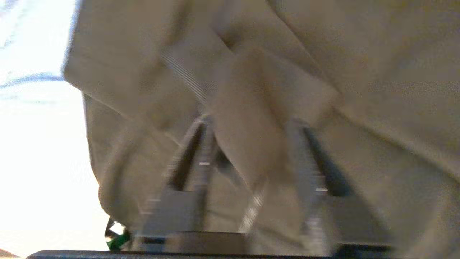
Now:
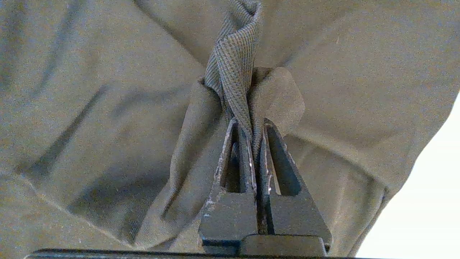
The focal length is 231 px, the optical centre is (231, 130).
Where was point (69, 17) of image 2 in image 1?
[220, 13]
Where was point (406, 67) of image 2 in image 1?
out of view
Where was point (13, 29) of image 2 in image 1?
[179, 20]
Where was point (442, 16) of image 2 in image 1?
out of view
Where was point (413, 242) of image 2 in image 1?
out of view
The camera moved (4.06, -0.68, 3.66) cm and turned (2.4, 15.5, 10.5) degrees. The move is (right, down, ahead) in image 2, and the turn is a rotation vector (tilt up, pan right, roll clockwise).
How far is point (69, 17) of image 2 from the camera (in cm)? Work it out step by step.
Same point in image 1: (220, 13)
Lens distortion: small
Without the rotation = (220, 13) rotated by (-2.4, -15.5, -10.5) degrees = (134, 28)
Parallax in x = 134 - 69 = 65 px
Pixels from centre = 134 - 231 = -97 px
Depth = (focal length * move right - pixels from centre * move ahead) / parallax = (231 * 4.06 - (-97) * 3.66) / 65 = (937.86 - (-355.02)) / 65 = 1292.88 / 65 = 19.9 cm
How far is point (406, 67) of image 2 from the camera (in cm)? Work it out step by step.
Same point in image 1: out of view, so can't triangulate
Depth ≈ 22.7 cm
